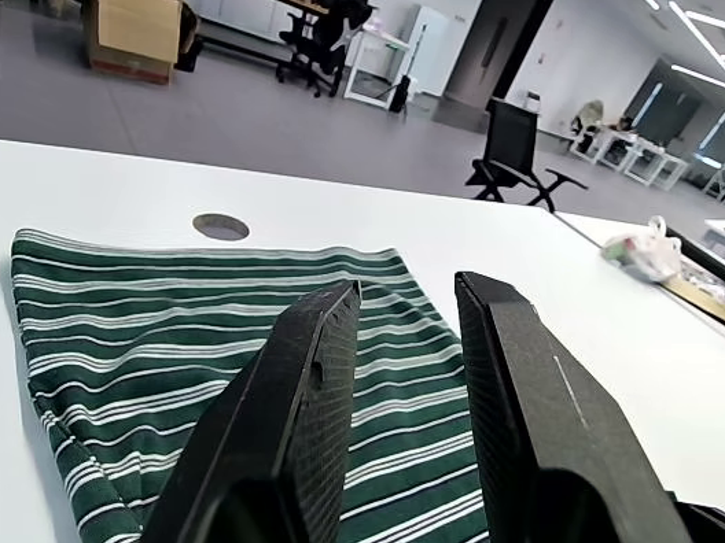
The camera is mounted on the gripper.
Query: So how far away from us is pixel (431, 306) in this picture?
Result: 44 centimeters
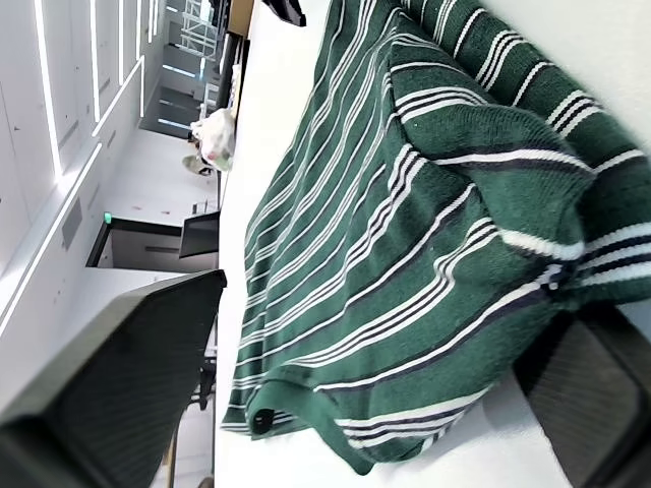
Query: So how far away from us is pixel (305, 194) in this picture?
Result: 27 centimeters
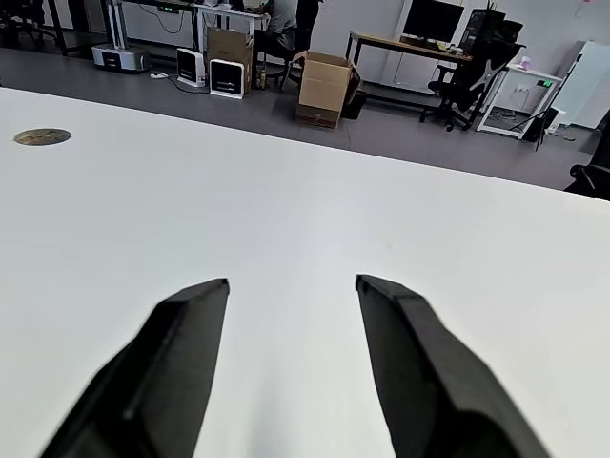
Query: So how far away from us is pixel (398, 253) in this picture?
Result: 28 centimeters
